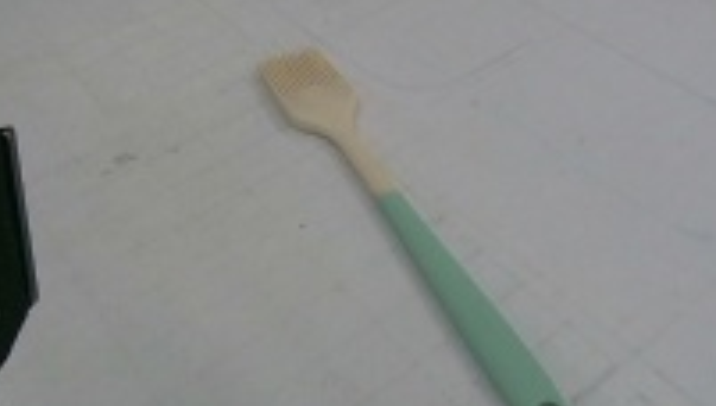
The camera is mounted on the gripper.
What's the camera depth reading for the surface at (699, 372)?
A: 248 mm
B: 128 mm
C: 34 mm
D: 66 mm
A
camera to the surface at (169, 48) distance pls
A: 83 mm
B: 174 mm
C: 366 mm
C
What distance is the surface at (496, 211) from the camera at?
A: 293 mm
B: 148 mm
A
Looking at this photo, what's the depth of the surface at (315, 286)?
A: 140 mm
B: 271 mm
B
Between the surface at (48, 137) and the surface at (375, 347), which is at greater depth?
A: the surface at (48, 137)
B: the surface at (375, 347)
A
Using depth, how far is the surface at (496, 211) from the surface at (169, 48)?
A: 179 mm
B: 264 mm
A
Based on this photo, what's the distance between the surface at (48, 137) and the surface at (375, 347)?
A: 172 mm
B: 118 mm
A
